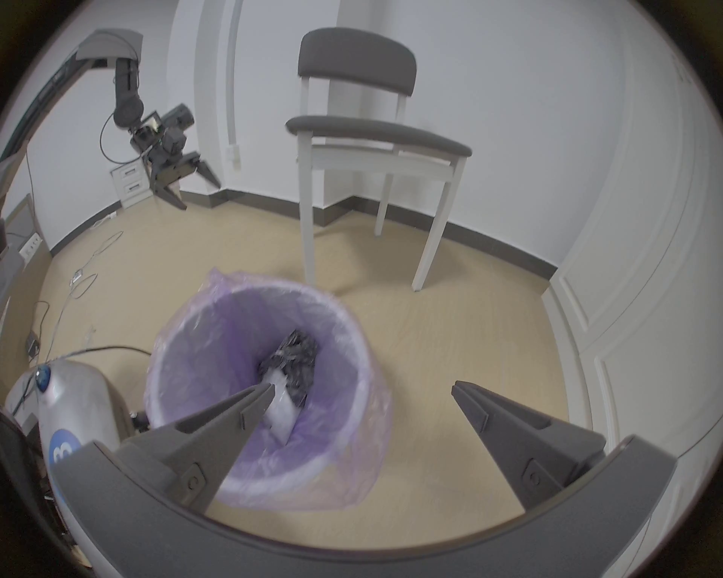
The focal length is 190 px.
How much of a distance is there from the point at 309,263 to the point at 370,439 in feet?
1.254

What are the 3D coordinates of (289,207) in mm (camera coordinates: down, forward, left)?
(-415, 909, 364)

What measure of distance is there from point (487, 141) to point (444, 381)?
922mm

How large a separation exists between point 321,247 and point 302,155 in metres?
0.481

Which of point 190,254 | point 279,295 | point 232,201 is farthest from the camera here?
point 232,201

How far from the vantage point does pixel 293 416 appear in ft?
0.894

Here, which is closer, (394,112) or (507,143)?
(507,143)

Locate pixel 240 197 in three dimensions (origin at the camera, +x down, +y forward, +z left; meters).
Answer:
(-0.569, 1.021, 0.747)

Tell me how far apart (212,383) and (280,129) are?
0.975 m

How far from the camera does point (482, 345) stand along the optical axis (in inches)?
19.07

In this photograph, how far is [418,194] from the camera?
2.913 ft

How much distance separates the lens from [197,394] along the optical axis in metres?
0.165

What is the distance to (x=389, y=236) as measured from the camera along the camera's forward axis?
886mm

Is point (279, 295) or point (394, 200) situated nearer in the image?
point (279, 295)

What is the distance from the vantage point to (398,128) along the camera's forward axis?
279 millimetres

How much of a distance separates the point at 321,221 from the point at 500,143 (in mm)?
872

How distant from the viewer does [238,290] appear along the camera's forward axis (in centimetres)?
22.6

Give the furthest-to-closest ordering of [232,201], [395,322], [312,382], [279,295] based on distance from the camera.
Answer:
[232,201] → [395,322] → [312,382] → [279,295]

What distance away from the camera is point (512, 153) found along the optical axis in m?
0.581

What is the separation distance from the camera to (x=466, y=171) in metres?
0.727

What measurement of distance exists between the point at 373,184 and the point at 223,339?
0.984 m

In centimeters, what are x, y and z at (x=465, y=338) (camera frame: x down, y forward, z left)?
(13.8, 49.7, -29.4)

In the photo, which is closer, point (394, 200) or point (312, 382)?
point (312, 382)
